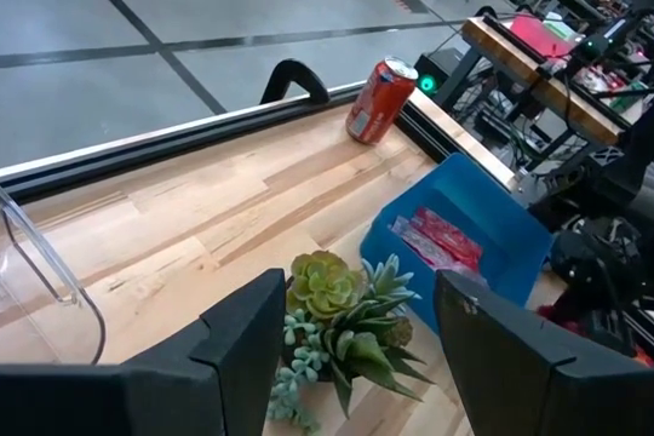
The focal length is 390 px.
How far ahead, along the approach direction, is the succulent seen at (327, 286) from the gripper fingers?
about 0.186 m
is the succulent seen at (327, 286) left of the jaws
yes
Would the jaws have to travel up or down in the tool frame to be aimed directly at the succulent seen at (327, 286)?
down
